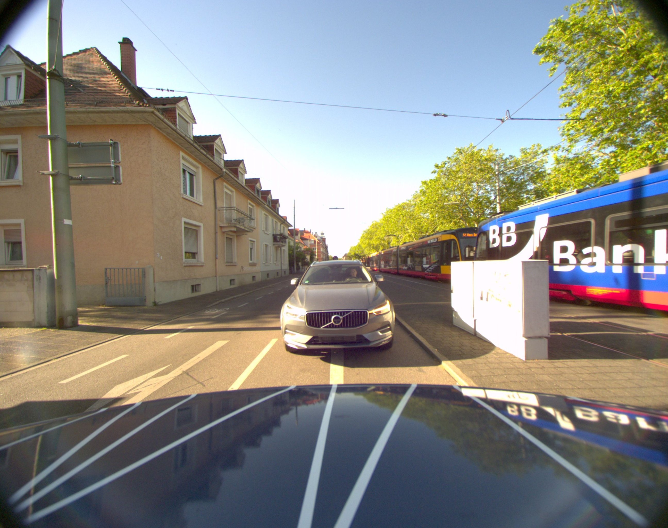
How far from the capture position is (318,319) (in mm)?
3423

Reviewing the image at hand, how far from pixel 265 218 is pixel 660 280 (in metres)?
24.7

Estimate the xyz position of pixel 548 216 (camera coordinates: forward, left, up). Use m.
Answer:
(7.46, -6.77, 1.58)

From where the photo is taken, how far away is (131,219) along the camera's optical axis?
921cm

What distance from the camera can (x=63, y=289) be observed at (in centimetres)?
583

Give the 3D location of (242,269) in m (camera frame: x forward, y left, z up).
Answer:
(17.99, 7.08, -0.18)

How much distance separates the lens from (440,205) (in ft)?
90.2

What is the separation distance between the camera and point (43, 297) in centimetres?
580

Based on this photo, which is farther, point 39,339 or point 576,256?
point 576,256

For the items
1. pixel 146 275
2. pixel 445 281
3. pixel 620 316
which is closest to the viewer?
pixel 620 316

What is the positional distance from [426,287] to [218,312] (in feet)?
36.7

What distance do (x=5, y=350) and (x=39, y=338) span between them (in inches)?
30.7

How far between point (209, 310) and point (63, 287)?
4220mm

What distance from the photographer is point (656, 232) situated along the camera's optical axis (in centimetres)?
503

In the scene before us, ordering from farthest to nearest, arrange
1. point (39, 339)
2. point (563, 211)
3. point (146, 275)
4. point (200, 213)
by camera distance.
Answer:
point (200, 213) → point (146, 275) → point (563, 211) → point (39, 339)

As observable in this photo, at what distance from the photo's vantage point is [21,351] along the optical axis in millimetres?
4795

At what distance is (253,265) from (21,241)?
474 inches

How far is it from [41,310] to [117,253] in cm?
403

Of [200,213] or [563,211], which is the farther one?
[200,213]

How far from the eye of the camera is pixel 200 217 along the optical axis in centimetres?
1258

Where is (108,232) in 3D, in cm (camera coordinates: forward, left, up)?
(921, 889, 132)

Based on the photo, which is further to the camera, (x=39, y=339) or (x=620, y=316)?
(x=620, y=316)

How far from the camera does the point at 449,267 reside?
14.0 metres
